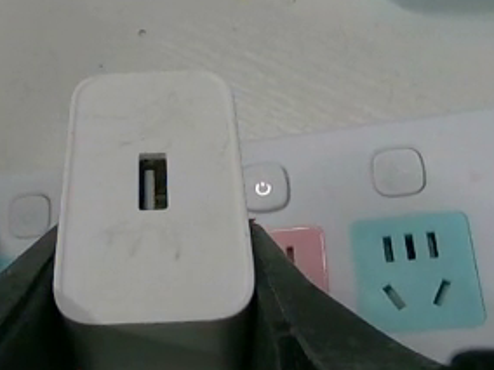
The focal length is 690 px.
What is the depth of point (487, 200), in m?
0.200
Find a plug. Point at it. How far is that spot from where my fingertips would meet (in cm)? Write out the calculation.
Where the fingertips would meet: pixel (161, 239), depth ≈ 14.9 cm
Plug: pixel (155, 257), depth ≈ 10.9 cm
Ahead = object depth - fingertip depth = 10.9 - 14.9 = -4.0 cm
Right of the fingertips ≈ 0.0 cm
Down from the fingertips ≈ -0.2 cm
Straight-line distance = √(ahead² + right² + down²) = √((-4.0)² + 0.0² + (-0.2)²) = 4.0 cm
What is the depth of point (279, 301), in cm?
9.8
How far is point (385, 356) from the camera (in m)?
0.077
